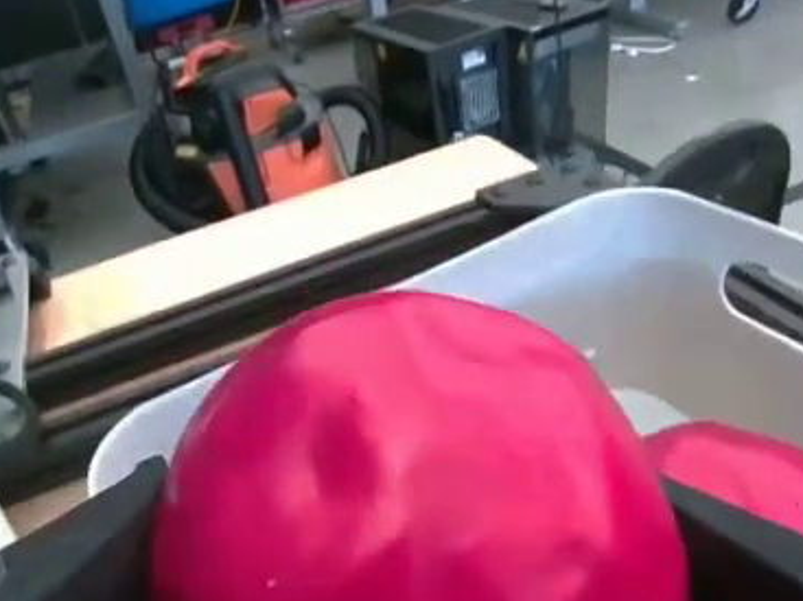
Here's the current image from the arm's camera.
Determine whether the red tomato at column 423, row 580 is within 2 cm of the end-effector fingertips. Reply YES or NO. NO
